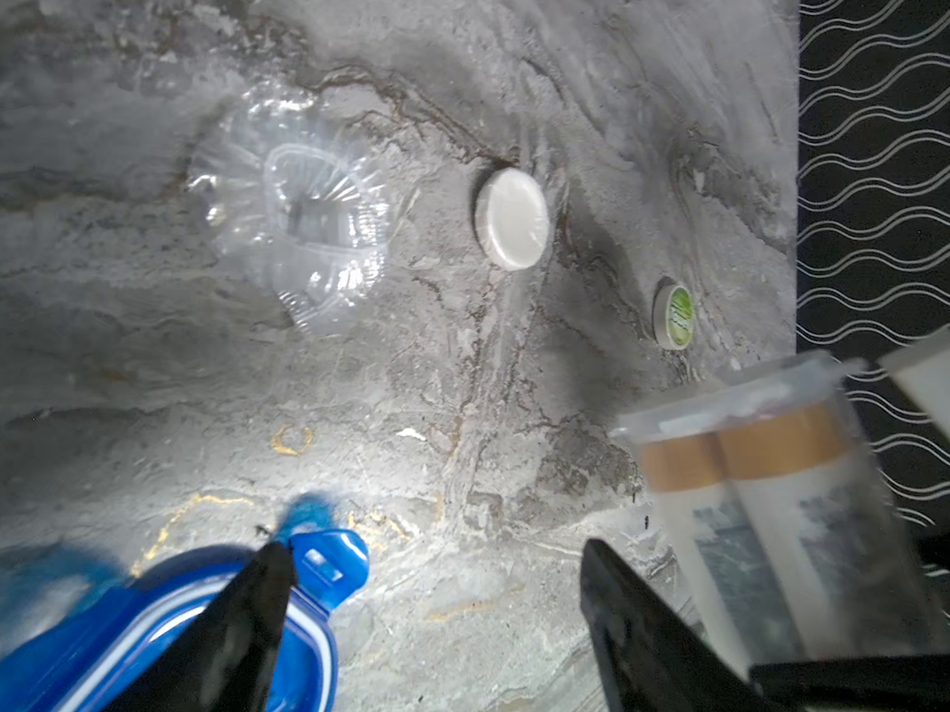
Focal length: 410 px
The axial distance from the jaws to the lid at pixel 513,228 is 13.2 cm.
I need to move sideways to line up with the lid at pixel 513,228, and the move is 3.6 cm to the right.
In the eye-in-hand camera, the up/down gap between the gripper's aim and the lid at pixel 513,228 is 4.2 cm up.
